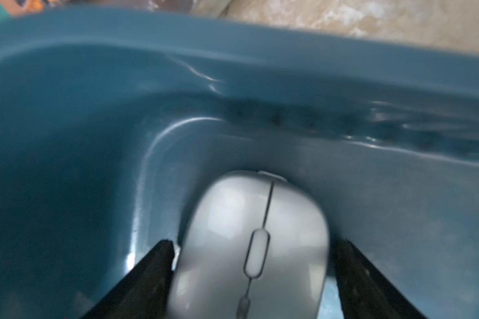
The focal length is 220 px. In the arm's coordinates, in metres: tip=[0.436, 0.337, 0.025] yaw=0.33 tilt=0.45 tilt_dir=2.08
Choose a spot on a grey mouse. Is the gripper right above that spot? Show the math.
Grey mouse: at (251, 241)
Spot straight below the gripper: (256, 255)
Gap right in the picture ~ -0.001 m
Gap up in the picture ~ 0.014 m
Picture right, in the arm's axes = (cos(yaw), sin(yaw)) = (cos(0.33), sin(0.33)) = (0.946, 0.324)
Picture up, in the arm's axes = (-sin(yaw), cos(yaw)) = (-0.324, 0.946)
Move = gap right * picture right + gap up * picture up = -0.001 * (0.946, 0.324) + 0.014 * (-0.324, 0.946) = (-0.005, 0.013) m
Goal = tip + move = (0.436, 0.337) + (-0.005, 0.013) = (0.431, 0.350) m
Length of the move = sqrt((-0.005)**2 + 0.013**2) = 0.014 m
Lined up (within 0.02 m)? 0.014 < 0.02, so yes
